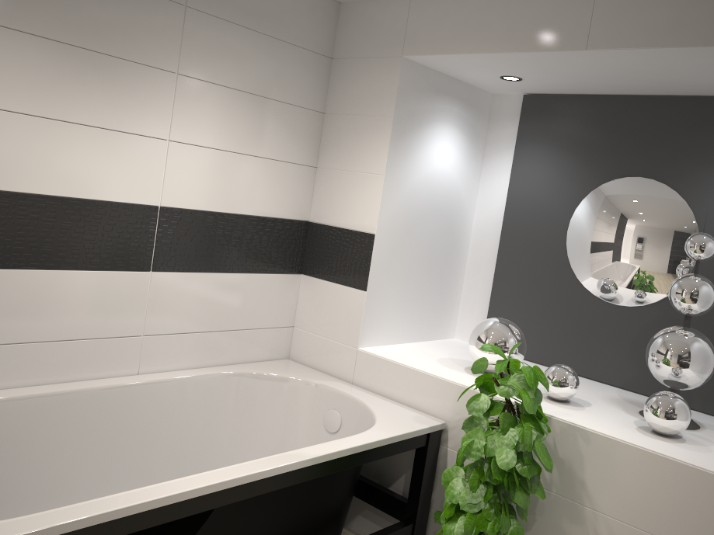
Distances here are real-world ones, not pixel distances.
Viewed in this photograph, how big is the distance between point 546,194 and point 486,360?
4.33 feet

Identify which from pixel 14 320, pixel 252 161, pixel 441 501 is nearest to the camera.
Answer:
pixel 14 320

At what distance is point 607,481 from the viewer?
2540 millimetres

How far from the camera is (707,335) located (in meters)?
3.08

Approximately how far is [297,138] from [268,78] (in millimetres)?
339

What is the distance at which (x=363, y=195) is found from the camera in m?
3.32

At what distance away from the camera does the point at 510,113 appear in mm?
3754

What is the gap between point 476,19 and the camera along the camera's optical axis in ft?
9.59

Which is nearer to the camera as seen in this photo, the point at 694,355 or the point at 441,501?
the point at 694,355

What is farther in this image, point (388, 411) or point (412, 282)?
point (412, 282)

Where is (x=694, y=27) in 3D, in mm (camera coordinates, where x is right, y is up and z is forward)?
(1159, 825, 2361)

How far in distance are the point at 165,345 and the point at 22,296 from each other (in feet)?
2.25

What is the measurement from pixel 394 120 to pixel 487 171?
844 millimetres

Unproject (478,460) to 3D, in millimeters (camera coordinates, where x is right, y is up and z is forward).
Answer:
(457, -729, 2642)

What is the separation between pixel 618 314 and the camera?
11.0ft

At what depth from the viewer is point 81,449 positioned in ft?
8.84

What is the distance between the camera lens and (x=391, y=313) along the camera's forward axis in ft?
11.4

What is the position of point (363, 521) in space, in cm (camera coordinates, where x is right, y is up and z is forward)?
(3, -119, 328)

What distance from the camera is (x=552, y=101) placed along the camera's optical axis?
141 inches

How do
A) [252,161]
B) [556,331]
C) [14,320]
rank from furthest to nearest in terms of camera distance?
[556,331]
[252,161]
[14,320]

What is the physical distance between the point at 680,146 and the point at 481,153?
1037 mm

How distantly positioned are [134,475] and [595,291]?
2.28 m

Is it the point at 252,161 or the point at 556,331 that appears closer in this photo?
the point at 252,161
